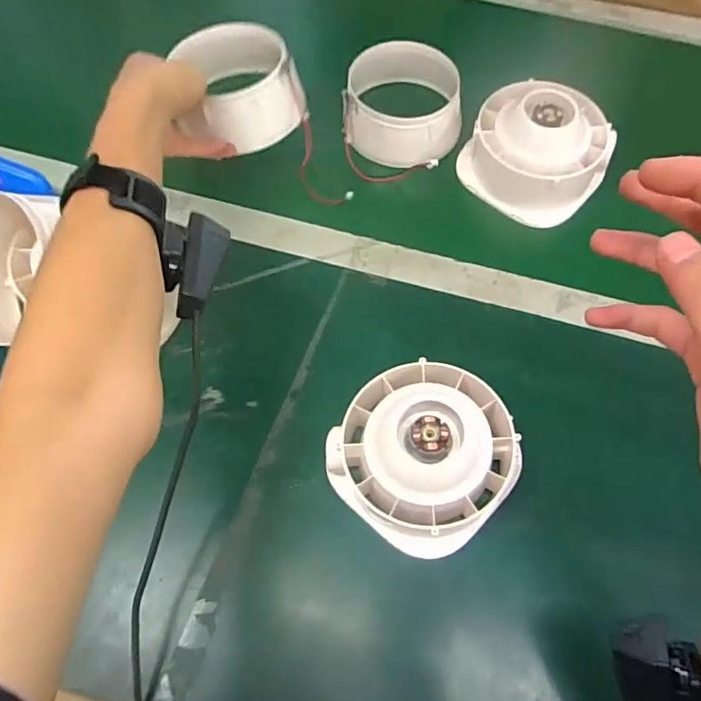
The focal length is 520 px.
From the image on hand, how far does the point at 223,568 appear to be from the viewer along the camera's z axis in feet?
1.28

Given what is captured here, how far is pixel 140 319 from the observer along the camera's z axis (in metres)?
0.30

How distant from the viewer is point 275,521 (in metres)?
0.43

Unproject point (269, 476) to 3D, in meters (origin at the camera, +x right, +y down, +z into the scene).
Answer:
(-0.065, 0.107, 0.421)

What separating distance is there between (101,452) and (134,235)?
0.14 meters

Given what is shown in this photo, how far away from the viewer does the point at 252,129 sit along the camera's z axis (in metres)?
0.53

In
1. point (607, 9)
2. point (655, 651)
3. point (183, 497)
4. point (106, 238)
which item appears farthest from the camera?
point (607, 9)

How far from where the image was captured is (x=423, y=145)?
0.55m

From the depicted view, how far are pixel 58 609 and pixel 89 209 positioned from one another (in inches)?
8.46

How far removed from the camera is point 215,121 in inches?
20.37

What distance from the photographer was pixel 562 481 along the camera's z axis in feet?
1.37

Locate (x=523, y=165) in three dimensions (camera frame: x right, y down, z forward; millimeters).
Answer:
(167, -170, 506)

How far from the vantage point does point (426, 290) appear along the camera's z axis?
1.628ft

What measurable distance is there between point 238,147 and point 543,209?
11.74 inches

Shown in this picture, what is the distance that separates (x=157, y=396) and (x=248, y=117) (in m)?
0.32

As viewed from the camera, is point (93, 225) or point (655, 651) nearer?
point (655, 651)

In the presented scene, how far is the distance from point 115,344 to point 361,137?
384mm

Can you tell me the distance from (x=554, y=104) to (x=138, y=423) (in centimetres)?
47.1

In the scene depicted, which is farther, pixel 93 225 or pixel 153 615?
pixel 153 615

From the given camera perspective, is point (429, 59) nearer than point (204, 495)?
No

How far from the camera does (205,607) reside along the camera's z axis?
371 mm

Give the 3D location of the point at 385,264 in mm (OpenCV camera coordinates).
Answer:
(36, -77, 507)

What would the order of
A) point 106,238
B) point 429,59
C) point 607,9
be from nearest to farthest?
point 106,238
point 429,59
point 607,9
